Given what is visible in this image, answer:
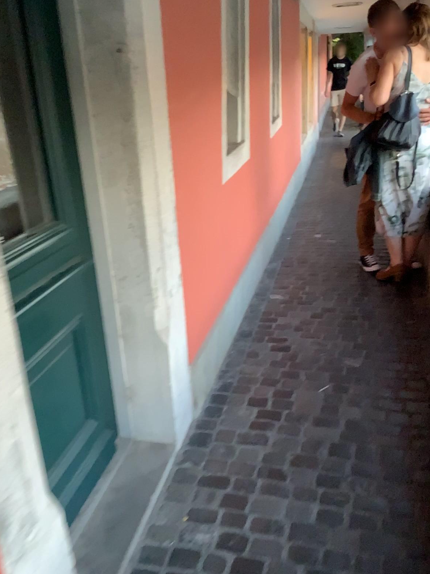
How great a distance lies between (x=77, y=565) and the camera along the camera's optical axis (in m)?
1.69

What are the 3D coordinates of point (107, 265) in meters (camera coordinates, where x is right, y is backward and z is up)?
(-0.38, -2.06, 0.08)

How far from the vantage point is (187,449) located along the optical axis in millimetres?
2291

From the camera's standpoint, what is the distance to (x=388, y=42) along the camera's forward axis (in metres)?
3.56

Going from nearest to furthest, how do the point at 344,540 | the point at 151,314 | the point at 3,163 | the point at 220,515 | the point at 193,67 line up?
the point at 3,163 → the point at 344,540 → the point at 220,515 → the point at 151,314 → the point at 193,67

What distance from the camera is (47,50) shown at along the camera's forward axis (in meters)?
1.79

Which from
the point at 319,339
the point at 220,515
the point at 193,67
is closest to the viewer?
the point at 220,515

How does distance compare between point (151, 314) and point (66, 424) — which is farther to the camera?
point (151, 314)

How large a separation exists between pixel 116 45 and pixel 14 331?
1.05m

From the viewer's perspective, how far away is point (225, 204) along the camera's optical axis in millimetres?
3062

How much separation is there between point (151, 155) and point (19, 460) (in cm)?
114

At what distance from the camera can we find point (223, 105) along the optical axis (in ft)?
9.57

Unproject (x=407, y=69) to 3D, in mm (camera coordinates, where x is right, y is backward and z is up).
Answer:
(1150, -3577, 1295)

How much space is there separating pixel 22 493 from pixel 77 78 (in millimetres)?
1247

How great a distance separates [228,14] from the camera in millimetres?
2985

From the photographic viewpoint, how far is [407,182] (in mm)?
3714

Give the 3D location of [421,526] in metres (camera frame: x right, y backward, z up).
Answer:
(0.64, -1.85, -0.75)

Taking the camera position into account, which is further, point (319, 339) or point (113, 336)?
point (319, 339)

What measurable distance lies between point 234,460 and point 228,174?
1.57 m

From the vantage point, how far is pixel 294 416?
2474mm

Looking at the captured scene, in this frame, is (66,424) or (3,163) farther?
(66,424)

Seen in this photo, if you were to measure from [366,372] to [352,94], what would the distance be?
1.79 metres

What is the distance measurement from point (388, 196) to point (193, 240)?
1809 mm
